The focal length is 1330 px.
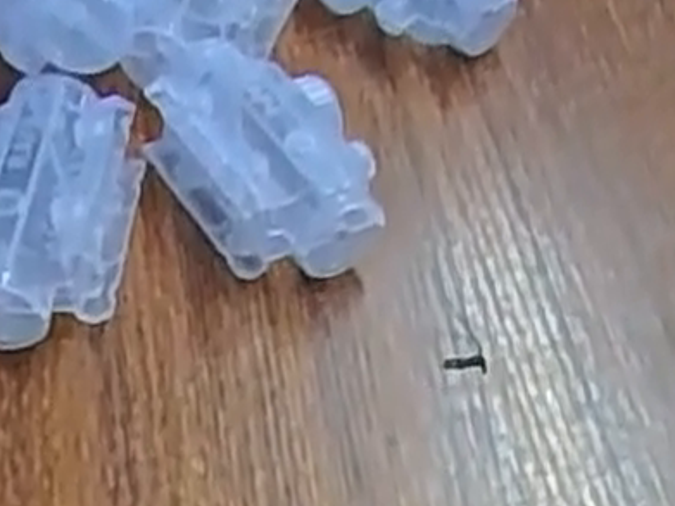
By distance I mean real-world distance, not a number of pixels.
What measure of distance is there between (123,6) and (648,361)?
15.9cm

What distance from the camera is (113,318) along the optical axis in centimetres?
31.7

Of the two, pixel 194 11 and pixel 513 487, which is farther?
pixel 194 11

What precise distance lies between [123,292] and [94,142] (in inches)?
1.44

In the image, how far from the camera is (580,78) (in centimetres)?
38.3

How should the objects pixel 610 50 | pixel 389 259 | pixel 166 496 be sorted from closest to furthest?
pixel 166 496 → pixel 389 259 → pixel 610 50

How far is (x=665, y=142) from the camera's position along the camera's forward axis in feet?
1.214

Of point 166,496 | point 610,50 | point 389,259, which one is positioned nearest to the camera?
point 166,496

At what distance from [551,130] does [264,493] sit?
0.438ft

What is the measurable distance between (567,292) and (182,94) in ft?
0.355

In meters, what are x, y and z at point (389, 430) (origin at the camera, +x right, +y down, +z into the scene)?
(0.012, 0.041, 0.308)

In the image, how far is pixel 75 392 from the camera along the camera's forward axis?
0.307 m

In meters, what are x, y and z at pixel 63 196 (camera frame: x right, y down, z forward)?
(-0.063, -0.013, 0.307)

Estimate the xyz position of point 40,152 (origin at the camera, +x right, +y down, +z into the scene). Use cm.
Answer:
(-6.9, -2.3, 31.2)

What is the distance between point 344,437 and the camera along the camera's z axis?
0.305 metres

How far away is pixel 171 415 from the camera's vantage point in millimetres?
308

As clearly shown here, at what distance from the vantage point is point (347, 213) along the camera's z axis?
1.033 feet

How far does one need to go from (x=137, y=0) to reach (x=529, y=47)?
0.116m

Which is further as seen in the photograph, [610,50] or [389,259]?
[610,50]

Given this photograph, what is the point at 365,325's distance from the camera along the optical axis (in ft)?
1.068

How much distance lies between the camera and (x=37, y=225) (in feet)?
0.990

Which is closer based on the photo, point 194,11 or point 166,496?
point 166,496

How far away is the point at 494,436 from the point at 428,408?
0.017 meters
